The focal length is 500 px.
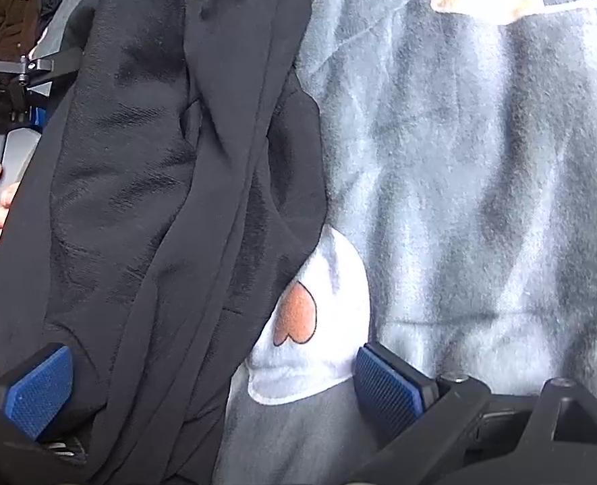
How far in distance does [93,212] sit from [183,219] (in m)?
0.031

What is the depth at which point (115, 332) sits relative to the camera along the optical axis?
14.3 cm

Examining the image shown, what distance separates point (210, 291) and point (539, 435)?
0.123 m

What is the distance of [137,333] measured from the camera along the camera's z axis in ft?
0.475

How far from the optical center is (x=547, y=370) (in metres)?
0.128

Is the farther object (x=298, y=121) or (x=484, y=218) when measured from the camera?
(x=298, y=121)

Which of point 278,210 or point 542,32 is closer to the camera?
point 542,32

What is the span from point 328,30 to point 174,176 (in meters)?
0.113

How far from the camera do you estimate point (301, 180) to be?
196mm

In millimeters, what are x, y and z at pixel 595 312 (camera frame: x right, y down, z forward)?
(84, 19, 123)

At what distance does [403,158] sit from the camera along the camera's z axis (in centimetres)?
18.0

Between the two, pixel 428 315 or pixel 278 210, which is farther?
pixel 278 210

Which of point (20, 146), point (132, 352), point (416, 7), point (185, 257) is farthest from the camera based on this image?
point (20, 146)

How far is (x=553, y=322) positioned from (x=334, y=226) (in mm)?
91

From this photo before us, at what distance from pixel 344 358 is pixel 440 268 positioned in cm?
4.4

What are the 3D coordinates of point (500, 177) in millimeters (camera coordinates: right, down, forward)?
(65, -20, 152)

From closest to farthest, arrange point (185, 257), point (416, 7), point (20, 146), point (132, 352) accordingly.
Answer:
1. point (132, 352)
2. point (185, 257)
3. point (416, 7)
4. point (20, 146)

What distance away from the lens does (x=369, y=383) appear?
12.8 cm

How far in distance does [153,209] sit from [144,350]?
53 millimetres

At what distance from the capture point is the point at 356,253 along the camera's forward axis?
0.597ft

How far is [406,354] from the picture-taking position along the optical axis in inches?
6.20

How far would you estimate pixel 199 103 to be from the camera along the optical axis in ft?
0.629

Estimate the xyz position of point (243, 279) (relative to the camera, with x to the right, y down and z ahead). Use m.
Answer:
(-0.020, 0.014, 0.184)
